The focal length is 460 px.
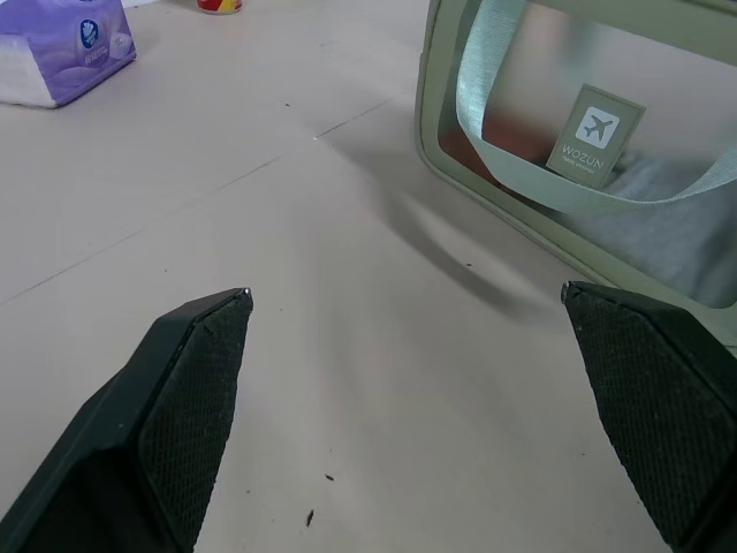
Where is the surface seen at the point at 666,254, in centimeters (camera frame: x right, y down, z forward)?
(16.0, -1.4, 24.2)

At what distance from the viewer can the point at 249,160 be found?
348mm

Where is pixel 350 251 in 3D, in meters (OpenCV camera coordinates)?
(-0.011, -0.017, 0.283)

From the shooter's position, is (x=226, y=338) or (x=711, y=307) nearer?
(x=226, y=338)

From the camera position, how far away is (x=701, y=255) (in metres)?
0.230

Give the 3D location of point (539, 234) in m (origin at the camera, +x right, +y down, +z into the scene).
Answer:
(0.113, -0.030, 0.298)

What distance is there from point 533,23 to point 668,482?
253 millimetres

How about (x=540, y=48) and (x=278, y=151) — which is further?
(x=278, y=151)

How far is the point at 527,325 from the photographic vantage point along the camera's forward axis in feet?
0.817

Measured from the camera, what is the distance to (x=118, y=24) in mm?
430

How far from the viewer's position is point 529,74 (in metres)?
0.263

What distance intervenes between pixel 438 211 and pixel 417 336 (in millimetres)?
113

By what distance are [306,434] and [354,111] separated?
0.310 metres

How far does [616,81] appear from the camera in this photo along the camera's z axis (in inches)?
9.11

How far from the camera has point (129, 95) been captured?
41.5 centimetres

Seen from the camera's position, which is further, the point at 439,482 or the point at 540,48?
the point at 540,48

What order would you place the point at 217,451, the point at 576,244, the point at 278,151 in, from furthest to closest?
the point at 278,151 > the point at 576,244 > the point at 217,451

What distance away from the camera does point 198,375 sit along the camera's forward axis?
0.073m

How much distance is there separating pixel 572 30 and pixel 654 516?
0.244 metres

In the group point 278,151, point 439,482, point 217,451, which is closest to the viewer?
point 217,451

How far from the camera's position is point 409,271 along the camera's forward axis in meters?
0.274

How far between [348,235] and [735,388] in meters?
0.245

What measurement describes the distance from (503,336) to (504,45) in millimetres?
167
